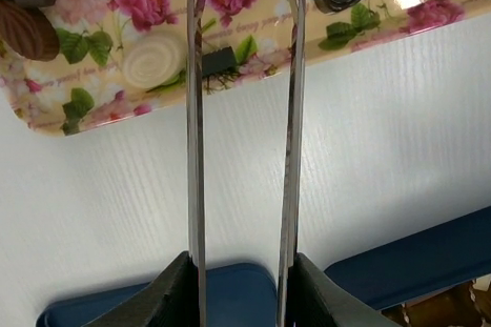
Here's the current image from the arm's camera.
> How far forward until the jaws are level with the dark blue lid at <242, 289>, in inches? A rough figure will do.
around 3 inches
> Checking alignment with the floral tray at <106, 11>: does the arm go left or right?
left
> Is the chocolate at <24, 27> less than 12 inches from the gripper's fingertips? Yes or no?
yes
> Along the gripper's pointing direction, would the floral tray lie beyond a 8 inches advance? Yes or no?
no
